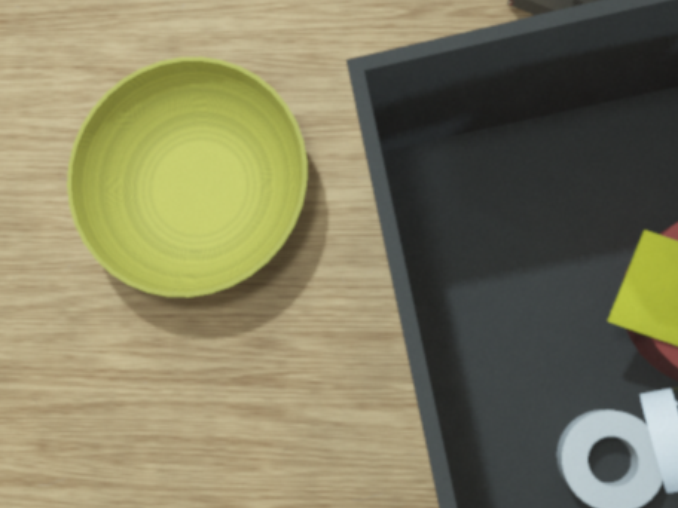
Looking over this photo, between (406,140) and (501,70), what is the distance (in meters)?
0.117

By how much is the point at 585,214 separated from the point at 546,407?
0.137 meters

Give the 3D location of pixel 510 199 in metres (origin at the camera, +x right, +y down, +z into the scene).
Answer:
(0.121, -0.038, 0.612)

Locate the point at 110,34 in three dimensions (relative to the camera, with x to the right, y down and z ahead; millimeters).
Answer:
(-179, -172, 661)

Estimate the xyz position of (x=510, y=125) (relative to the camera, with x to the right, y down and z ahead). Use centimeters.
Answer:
(12.3, -9.2, 62.0)

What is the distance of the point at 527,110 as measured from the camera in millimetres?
598

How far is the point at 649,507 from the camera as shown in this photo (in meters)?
0.574

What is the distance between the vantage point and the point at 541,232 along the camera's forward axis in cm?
60.7

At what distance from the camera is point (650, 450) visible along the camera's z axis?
56.1cm

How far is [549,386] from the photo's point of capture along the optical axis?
0.591 meters

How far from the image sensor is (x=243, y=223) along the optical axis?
624mm

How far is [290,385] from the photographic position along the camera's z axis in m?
0.608

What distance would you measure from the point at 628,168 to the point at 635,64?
87 mm

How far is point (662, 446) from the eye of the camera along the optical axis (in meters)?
0.424

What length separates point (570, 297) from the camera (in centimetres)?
59.9
